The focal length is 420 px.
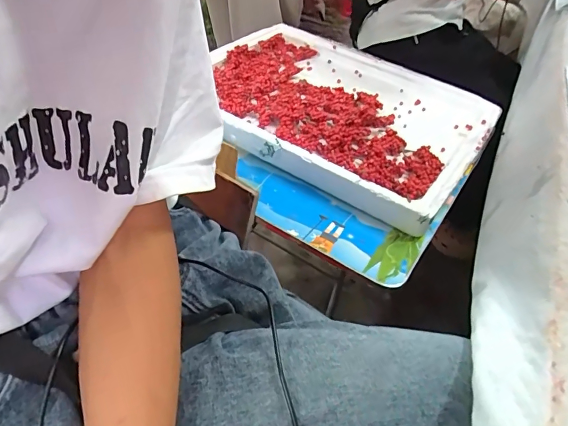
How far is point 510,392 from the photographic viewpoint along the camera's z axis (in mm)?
283

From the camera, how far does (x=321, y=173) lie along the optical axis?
693 mm

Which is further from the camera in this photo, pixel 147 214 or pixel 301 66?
pixel 301 66

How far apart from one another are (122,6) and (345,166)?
524mm

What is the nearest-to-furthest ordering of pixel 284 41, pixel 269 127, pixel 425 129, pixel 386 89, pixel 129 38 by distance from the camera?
pixel 129 38, pixel 269 127, pixel 425 129, pixel 386 89, pixel 284 41

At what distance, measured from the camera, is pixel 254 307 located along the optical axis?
0.416 meters

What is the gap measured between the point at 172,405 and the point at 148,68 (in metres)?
0.234

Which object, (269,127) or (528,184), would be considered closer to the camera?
(528,184)

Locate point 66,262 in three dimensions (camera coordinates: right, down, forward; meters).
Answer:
(-0.157, 0.036, 0.300)

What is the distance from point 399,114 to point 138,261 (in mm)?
719

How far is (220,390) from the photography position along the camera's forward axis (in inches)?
12.60

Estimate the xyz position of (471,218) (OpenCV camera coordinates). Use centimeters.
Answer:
(59.1, 1.8, 131.2)

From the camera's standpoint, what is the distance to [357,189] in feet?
2.186

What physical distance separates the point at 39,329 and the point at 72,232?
9.5 centimetres

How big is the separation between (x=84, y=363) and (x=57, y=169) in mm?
142

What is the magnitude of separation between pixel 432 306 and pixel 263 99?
2.686 feet

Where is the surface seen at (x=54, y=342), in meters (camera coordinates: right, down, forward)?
(-0.177, 0.100, 0.321)

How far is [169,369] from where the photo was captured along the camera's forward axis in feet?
1.007

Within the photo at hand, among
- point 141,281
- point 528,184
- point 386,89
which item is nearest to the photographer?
point 141,281

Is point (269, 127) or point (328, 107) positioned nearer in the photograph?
point (269, 127)

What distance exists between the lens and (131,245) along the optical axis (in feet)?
1.039

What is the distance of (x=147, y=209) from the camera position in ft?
1.077

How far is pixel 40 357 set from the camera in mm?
313
